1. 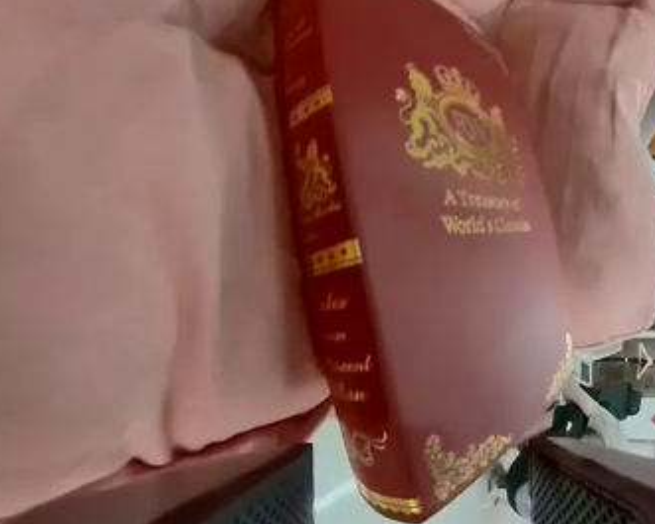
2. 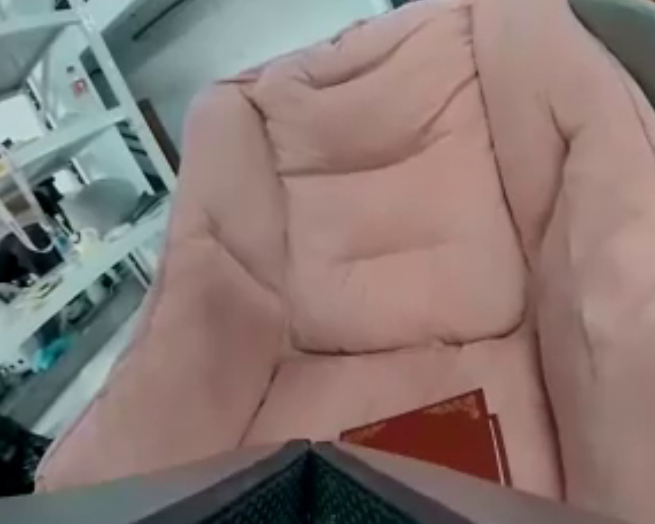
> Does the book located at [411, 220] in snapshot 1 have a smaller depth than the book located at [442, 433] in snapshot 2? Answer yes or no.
Yes
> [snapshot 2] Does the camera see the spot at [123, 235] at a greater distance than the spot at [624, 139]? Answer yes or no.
Yes
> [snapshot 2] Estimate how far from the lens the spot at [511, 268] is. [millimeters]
~410 mm
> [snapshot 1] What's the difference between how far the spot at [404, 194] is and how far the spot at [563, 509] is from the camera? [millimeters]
~64 mm
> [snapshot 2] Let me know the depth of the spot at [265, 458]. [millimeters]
~97 mm
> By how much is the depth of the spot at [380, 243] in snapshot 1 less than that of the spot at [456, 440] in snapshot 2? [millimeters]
187 mm
